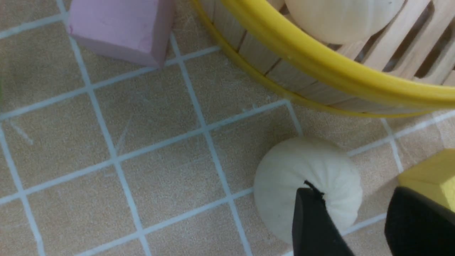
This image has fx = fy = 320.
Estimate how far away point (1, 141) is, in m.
0.156
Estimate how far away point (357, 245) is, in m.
0.171
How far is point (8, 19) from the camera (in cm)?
16.0
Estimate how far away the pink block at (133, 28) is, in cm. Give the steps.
Physical span ≈ 4.5 cm
Edges: (68, 18), (169, 34)
Apparent span = sqrt((169 - 68)^2 + (34 - 18)^2) = 102 px
Depth = focal length * physical span / apparent span = 320 * 4.5 / 102 = 14.1 cm
